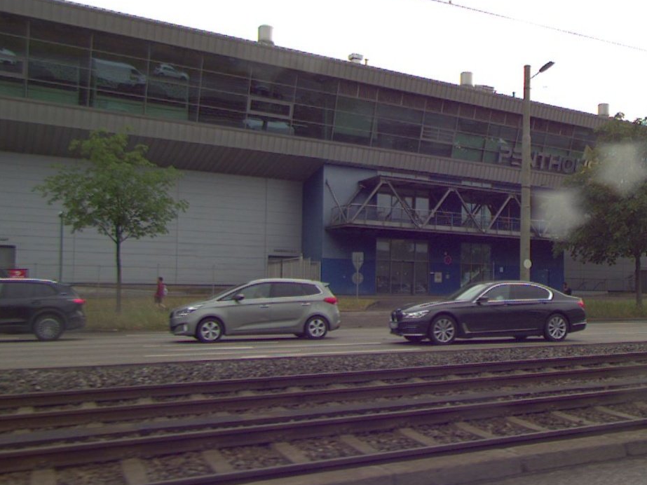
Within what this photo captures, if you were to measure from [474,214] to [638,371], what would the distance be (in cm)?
4812

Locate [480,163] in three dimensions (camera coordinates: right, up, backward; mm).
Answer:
(12286, 5927, -52934)

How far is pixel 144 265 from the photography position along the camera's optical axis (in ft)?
152

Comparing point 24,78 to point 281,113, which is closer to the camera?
point 24,78

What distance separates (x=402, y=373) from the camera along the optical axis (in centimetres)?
1059

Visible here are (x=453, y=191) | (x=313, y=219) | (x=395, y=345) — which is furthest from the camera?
(x=453, y=191)

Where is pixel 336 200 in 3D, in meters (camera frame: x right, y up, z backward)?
(0.93, 2.70, -46.19)

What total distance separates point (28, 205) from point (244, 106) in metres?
13.7

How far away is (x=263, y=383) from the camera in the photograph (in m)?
9.98

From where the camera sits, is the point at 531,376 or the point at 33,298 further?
the point at 33,298

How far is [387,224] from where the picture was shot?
47900mm

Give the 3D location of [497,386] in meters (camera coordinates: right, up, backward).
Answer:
(2.24, -1.78, -8.63)

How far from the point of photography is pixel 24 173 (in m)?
43.7

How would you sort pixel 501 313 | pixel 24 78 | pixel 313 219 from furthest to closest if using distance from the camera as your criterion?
1. pixel 313 219
2. pixel 24 78
3. pixel 501 313

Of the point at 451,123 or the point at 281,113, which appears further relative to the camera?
the point at 451,123

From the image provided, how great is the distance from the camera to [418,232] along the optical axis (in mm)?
51020

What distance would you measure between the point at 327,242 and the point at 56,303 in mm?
28871

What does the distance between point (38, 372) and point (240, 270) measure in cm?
3880

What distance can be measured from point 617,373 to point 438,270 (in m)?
42.2

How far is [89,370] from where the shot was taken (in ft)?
33.7

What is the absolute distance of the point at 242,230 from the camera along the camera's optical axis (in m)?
49.1

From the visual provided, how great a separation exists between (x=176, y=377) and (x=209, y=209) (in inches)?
1520

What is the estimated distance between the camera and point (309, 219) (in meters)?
49.3
